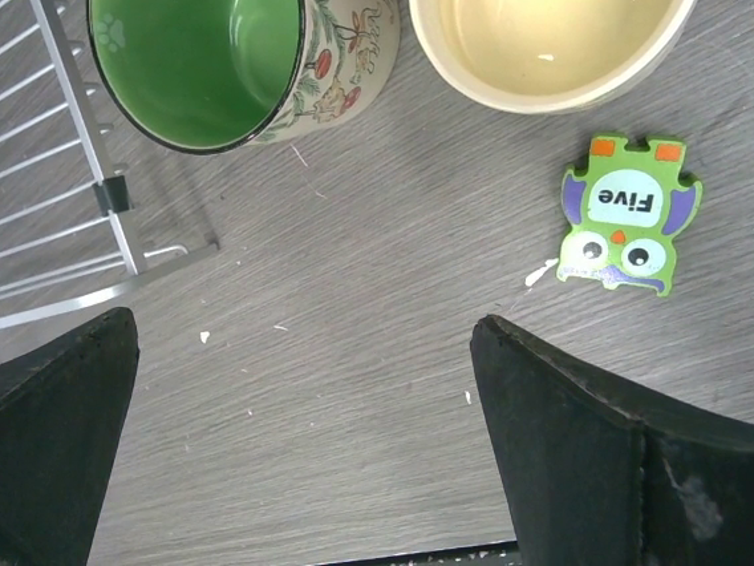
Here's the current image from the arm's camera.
what's the side-to-side gap from the fingers to the mug located at (244, 15)
left: 3.4 cm

Tell me the gap between the fingertips and the owl toy located at (632, 199).
17.9 cm

if the hand moves 49 cm straight ahead, does it still fall short of the mug located at (244, 15)
no

